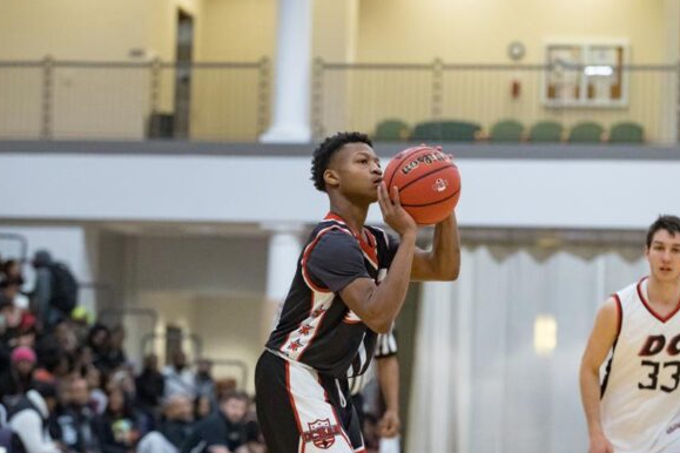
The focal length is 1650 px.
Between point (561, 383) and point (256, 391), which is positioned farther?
point (561, 383)

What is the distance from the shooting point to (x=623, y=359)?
780 cm

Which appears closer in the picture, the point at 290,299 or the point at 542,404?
the point at 290,299

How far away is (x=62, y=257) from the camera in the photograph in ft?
75.4

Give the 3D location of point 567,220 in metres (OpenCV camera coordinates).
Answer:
(2.93, -0.08, 21.23)

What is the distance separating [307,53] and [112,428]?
796cm

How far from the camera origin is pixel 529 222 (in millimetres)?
21347

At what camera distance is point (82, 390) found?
50.9ft

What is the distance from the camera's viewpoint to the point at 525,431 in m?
21.1

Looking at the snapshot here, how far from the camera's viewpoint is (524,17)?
2610 cm

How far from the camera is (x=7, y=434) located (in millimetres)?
8438

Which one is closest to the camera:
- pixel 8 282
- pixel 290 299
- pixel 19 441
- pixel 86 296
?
pixel 290 299

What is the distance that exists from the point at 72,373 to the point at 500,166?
7188mm

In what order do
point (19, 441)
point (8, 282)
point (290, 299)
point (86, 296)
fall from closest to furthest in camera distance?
point (290, 299) < point (19, 441) < point (8, 282) < point (86, 296)

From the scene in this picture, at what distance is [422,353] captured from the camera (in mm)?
21443

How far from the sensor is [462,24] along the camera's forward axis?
26.3 metres

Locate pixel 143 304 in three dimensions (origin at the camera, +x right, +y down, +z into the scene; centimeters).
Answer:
(-309, 123, 2612)

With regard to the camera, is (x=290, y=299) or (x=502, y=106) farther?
(x=502, y=106)

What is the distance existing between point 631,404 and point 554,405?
44.3 feet

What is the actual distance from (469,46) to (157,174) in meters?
6.29

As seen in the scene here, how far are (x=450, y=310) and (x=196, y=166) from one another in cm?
395

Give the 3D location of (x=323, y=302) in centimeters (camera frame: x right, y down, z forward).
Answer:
(-6, 27, 592)

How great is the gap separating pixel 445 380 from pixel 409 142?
137 inches
